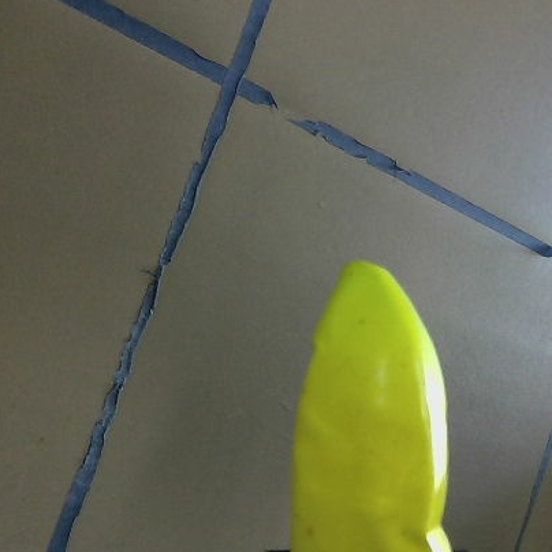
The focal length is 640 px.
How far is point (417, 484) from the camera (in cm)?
12.8
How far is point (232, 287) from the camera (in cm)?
35.9
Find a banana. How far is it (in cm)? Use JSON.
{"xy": [369, 474], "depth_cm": 12.7}
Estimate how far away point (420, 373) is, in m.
0.132
